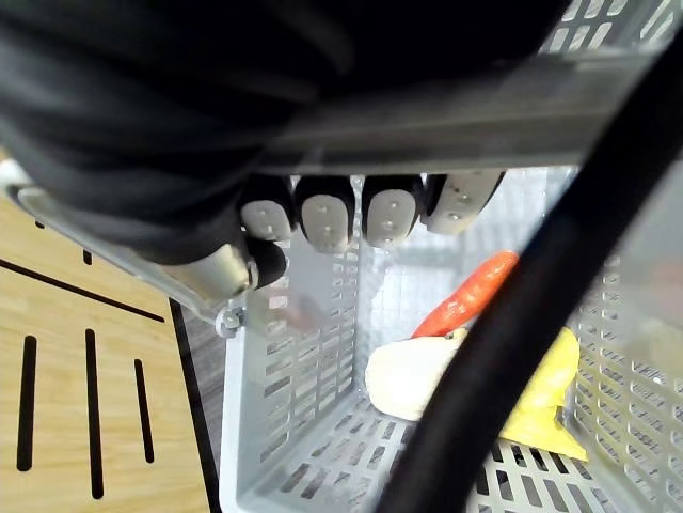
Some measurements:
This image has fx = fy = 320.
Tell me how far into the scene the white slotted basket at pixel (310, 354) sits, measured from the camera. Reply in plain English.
Roughly 27.1 centimeters.
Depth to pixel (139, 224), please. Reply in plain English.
Depth: 6.6 centimeters.
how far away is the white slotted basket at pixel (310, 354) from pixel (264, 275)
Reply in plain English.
17.2 centimeters
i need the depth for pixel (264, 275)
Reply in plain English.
Maybe 11.4 centimeters.
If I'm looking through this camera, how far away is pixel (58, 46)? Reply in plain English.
The depth is 3.8 centimeters.
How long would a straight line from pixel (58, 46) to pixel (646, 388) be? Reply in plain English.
About 28.4 centimeters, straight-line.
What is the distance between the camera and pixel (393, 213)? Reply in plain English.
Estimated at 8.8 centimeters.
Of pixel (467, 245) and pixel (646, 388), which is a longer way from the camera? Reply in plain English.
Pixel (467, 245) is farther.
